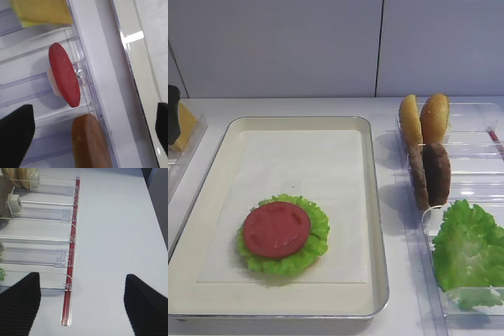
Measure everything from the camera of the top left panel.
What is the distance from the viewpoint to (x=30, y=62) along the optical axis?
274 millimetres

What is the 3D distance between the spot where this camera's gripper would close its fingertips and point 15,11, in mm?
133

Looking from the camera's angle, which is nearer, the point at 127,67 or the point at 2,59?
the point at 127,67

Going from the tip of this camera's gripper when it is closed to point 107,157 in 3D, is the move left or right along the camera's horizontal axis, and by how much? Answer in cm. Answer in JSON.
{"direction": "right", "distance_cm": 2.3}

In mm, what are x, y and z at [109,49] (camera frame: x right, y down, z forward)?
(38, -52, 253)

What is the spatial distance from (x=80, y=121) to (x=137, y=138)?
0.371ft

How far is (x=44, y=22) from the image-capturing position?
203mm

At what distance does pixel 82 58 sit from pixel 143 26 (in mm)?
100

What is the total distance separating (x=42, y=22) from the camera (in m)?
0.20

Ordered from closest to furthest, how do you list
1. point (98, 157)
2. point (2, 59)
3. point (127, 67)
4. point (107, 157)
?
point (98, 157) < point (107, 157) < point (127, 67) < point (2, 59)

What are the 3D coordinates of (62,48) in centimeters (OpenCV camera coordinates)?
(-2.9, -4.8, 23.2)

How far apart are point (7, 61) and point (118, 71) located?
0.578ft

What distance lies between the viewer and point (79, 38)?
0.26m

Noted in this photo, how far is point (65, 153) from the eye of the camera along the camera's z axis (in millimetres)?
284

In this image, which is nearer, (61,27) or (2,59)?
(61,27)

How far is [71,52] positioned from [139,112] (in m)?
0.14

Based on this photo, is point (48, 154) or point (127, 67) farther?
point (48, 154)

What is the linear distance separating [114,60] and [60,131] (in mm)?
142

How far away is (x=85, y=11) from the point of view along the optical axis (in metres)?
0.25

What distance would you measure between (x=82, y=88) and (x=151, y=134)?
12.3 cm

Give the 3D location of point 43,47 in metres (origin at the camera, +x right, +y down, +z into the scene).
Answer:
(-0.062, -0.057, 0.268)

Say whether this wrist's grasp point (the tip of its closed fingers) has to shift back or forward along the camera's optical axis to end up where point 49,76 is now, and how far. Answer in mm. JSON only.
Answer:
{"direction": "forward", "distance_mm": 87}

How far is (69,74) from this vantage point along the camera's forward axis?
21.8cm

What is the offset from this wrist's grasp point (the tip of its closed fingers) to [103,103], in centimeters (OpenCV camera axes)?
(2.1, 0.8, 14.3)

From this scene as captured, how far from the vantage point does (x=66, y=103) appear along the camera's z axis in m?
0.27

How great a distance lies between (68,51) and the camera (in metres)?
0.26

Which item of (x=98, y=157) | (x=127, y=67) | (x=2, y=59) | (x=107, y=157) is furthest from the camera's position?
(x=2, y=59)
